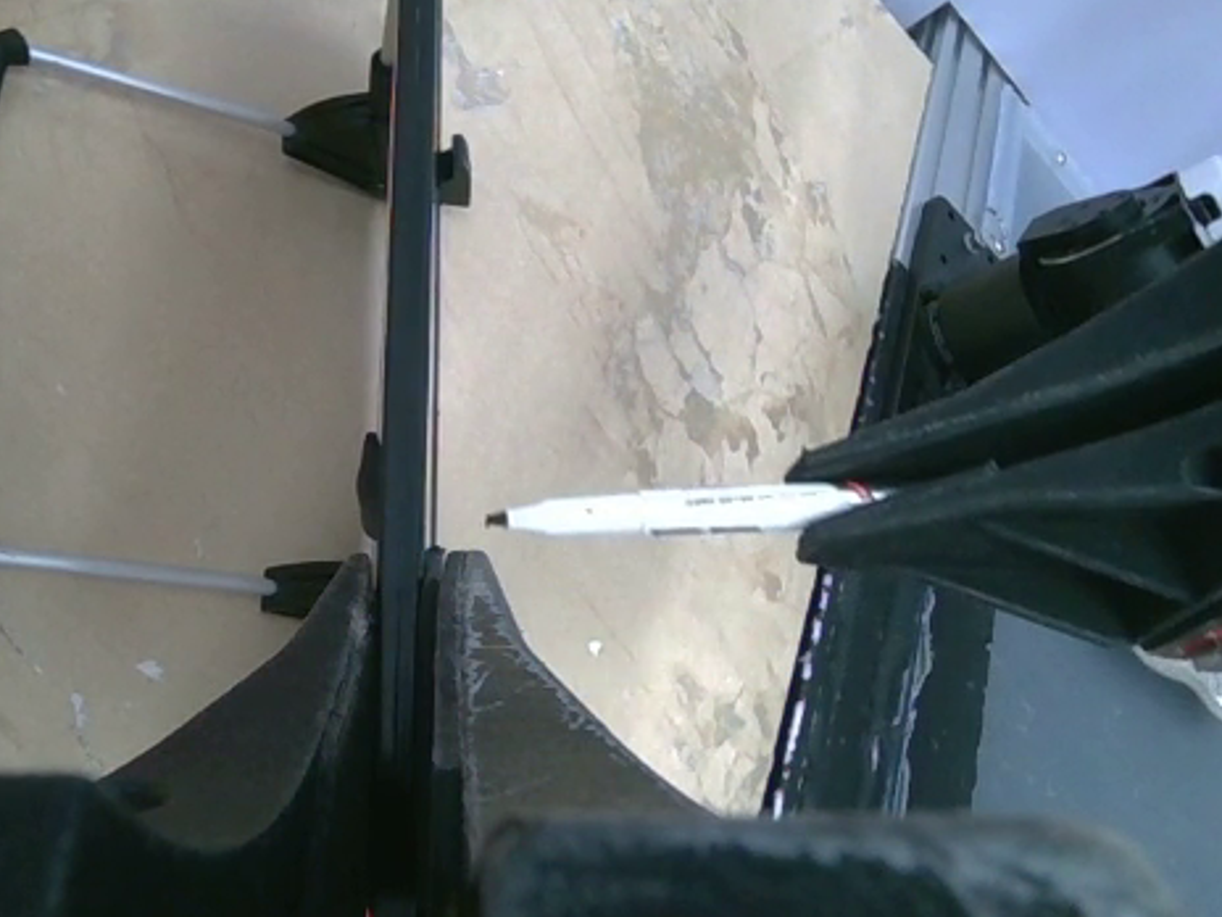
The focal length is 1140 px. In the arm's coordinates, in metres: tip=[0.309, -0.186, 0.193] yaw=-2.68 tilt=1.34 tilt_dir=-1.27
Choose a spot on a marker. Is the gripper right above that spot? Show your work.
Marker: at (720, 509)
Spot straight below the gripper: (36, 749)
Error right in the image ≈ 0.098 m
Error up in the image ≈ 0.042 m
Image right, in the arm's axes = (cos(yaw), sin(yaw)) = (cos(-2.68), sin(-2.68)) = (-0.895, -0.445)
Image up, in the arm's axes = (-sin(yaw), cos(yaw)) = (0.445, -0.895)
Move = error right × image right + error up × image up = 0.098 × (-0.895, -0.445) + 0.042 × (0.445, -0.895) = (-0.069, -0.081) m
Target = tip + move = (0.309, -0.186) + (-0.069, -0.081) = (0.240, -0.267) m
Length of the move = √((-0.069)² + (-0.081)²) = 0.106 m
Lined up (within 0.02 m)? 0.106 ≥ 0.02, so no
